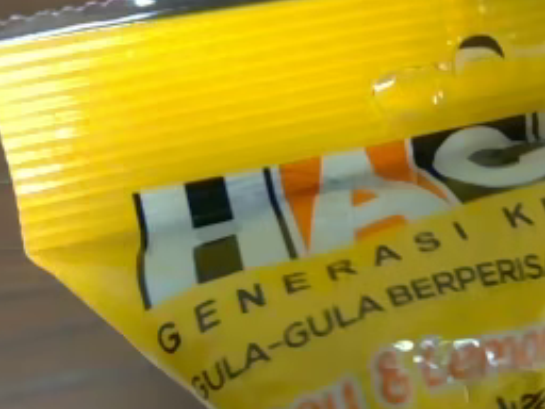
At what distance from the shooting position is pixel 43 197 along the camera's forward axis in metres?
0.10

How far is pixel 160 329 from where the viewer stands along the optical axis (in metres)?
0.09

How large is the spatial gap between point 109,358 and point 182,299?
0.04 m

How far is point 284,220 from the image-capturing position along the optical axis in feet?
0.30

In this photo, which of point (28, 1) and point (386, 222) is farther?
point (28, 1)

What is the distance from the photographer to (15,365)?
0.12 m

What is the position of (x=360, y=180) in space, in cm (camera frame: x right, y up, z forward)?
(1.2, 0.3, 9.6)

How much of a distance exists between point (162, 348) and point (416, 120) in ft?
0.15

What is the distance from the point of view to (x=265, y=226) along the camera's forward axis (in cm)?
9.2

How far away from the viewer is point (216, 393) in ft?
0.27

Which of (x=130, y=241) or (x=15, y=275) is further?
(x=15, y=275)

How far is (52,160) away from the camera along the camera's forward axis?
0.315ft

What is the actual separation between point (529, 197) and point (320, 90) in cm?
3.2

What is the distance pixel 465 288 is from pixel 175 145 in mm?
42

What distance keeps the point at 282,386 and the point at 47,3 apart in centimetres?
8.1

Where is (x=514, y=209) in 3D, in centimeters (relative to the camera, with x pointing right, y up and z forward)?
(3.1, -0.1, 8.5)

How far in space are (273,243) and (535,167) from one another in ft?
0.12

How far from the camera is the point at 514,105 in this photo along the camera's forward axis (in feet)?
0.32

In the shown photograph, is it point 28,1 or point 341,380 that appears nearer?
point 341,380

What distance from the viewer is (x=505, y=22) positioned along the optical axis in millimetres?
95

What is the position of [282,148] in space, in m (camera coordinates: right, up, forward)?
(0.002, 0.008, 0.098)
